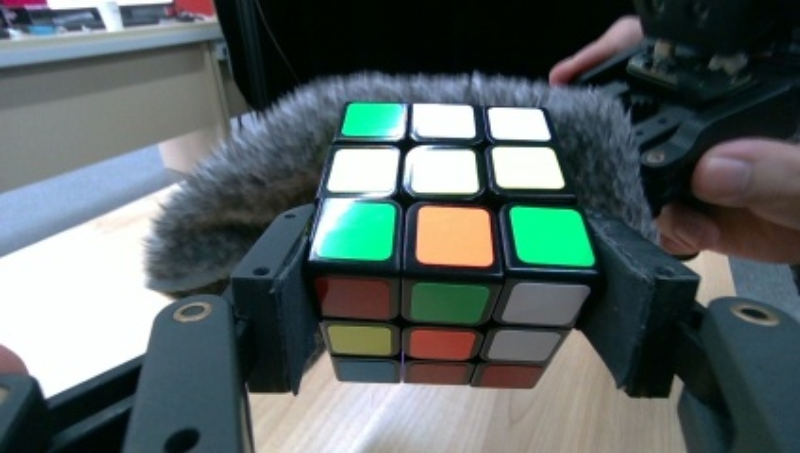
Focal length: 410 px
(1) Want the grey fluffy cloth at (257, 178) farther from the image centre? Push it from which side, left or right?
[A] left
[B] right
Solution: B
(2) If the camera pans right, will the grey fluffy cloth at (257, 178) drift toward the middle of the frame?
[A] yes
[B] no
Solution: B
